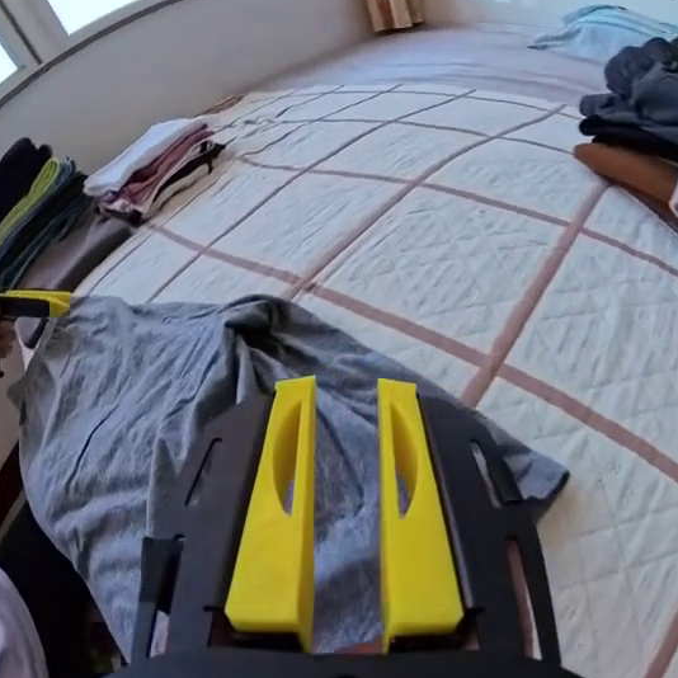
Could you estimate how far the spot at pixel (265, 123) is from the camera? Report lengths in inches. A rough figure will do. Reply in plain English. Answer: It's 32 inches away.
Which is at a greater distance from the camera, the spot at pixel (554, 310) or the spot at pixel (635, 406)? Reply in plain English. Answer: The spot at pixel (554, 310) is deeper.
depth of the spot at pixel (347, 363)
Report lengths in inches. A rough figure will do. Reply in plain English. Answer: That's 10 inches.
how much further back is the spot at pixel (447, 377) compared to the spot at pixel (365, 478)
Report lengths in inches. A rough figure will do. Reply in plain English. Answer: The spot at pixel (447, 377) is farther by 2 inches.
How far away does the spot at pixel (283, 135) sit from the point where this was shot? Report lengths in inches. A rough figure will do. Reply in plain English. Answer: 27 inches from the camera.
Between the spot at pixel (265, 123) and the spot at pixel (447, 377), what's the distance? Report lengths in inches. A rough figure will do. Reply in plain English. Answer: roughly 33 inches
